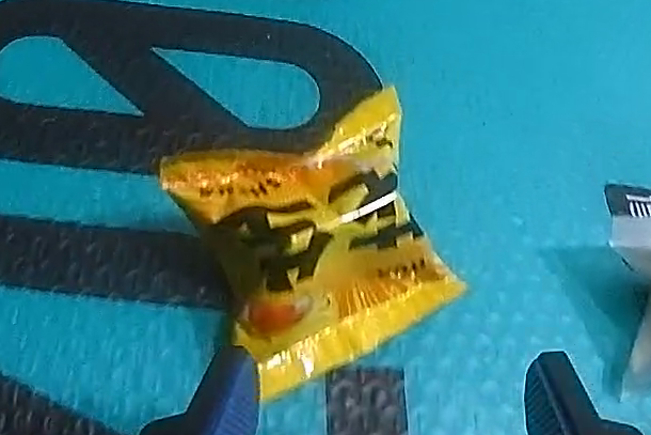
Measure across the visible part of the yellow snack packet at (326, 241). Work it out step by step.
Real size ≈ 5.9 cm
Endpoints: (285, 153), (375, 345)
Size in pixels = √((375 - 285)² + (345 - 153)²) = 212 px
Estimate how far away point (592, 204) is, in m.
0.24
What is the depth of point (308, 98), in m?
0.23
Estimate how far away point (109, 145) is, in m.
0.20
